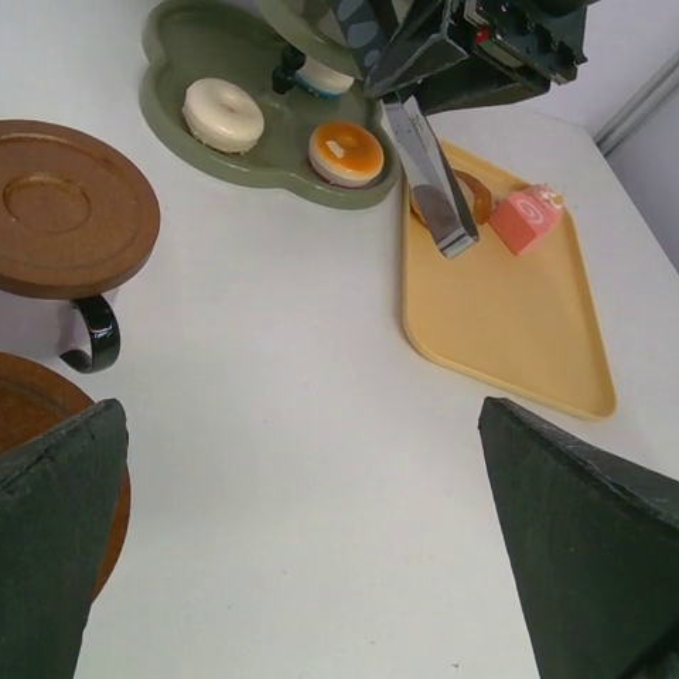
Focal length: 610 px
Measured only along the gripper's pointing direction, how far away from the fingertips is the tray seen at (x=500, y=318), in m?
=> 0.289 meters
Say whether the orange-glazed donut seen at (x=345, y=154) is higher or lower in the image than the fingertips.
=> Higher
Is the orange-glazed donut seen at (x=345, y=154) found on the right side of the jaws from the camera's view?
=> Yes
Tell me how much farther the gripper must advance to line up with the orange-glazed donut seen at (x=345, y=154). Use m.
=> 0.392 meters
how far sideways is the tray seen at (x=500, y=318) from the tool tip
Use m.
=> 0.177 meters to the right
